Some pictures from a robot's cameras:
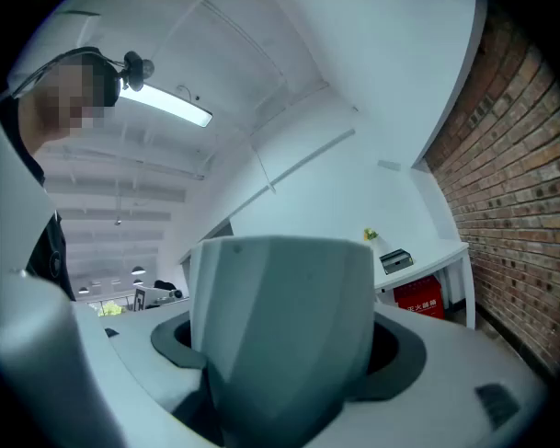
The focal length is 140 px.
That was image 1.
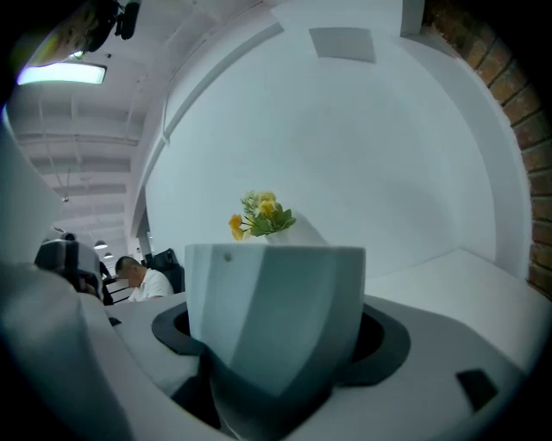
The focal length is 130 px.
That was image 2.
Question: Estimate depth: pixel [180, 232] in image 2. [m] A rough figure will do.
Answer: 0.8 meters.

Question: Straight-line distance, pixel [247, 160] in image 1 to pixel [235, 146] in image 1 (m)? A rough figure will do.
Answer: 0.5 meters.

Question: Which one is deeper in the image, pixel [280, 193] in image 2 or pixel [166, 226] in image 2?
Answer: Pixel [166, 226] in image 2.

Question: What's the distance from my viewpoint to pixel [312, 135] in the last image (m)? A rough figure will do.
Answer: 0.4 meters.

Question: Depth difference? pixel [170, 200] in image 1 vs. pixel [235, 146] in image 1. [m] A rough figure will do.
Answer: 0.9 meters.

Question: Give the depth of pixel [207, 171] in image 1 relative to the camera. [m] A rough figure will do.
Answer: 2.7 meters.

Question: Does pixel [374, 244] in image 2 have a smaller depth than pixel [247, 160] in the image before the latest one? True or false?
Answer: True.

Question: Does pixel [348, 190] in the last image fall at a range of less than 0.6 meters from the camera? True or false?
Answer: True.

